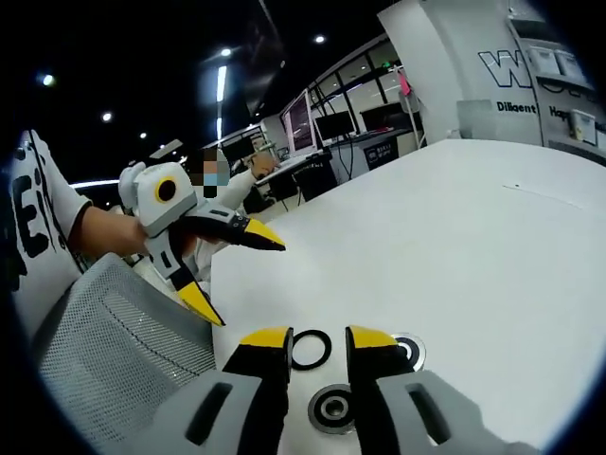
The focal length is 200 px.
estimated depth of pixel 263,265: 0.348m
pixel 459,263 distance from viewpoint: 0.183m
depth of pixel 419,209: 0.322m
